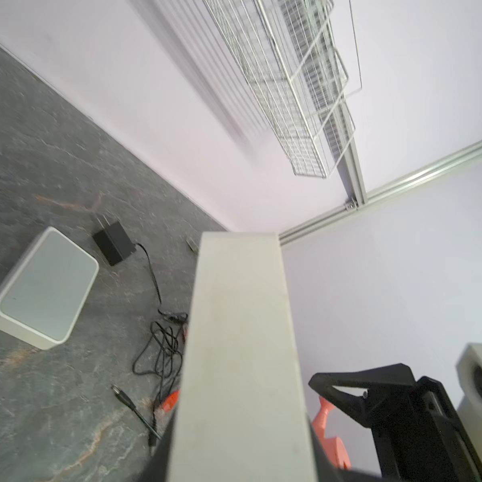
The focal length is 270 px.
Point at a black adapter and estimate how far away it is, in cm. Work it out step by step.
Pixel: (115, 245)
Edges: (105, 228), (125, 258)
Span in the image = √((125 − 105)² + (258 − 228)²) = 36 px
Physical span ≈ 4.7 cm
Distance = focal length × physical span / span in the image = 270 × 4.7 / 36 = 35.2 cm
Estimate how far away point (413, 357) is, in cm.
71.6
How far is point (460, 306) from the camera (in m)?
0.71
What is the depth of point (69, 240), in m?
0.31
